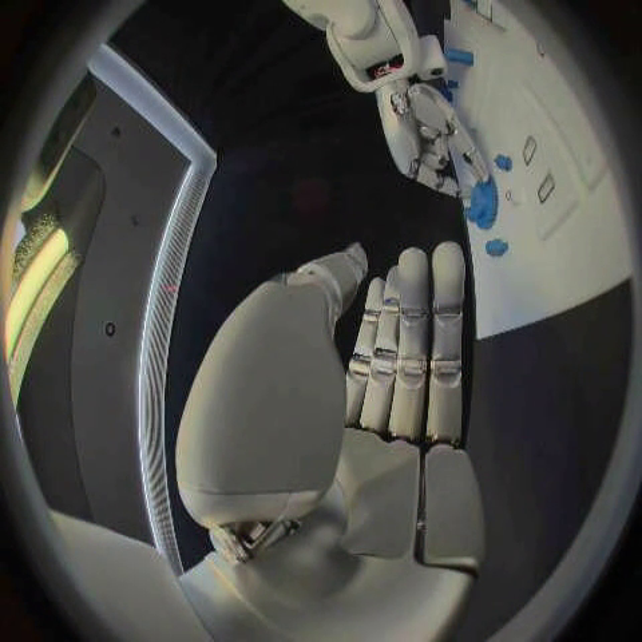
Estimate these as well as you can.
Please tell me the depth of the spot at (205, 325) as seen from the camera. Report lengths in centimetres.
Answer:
Approximately 85.3 cm.
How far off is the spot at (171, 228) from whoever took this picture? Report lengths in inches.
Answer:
Approximately 36.0 in.
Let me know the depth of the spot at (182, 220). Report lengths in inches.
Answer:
Approximately 38.3 in.
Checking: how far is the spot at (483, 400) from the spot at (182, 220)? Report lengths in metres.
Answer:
Approximately 1.597 m.
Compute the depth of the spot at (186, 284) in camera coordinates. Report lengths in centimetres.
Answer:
Approximately 97.2 cm.
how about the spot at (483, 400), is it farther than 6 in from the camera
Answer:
Yes.
